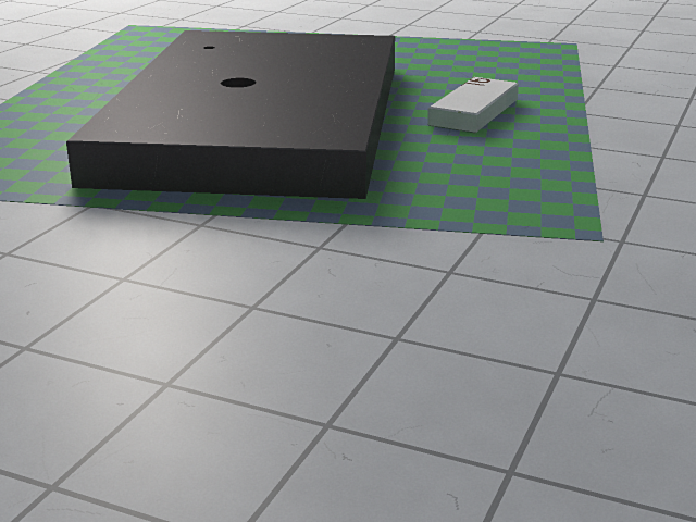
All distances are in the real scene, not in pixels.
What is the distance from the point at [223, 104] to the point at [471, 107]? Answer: About 123 millimeters.
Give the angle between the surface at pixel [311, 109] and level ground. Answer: About 0 deg.
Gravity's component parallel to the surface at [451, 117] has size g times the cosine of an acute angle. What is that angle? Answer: About 0 deg.
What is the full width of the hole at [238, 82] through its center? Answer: About 18 millimeters.
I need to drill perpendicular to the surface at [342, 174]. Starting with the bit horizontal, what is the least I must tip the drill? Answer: About 0 deg.
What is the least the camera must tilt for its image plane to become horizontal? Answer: About 64 deg.
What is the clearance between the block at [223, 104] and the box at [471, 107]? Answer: About 23 millimeters.
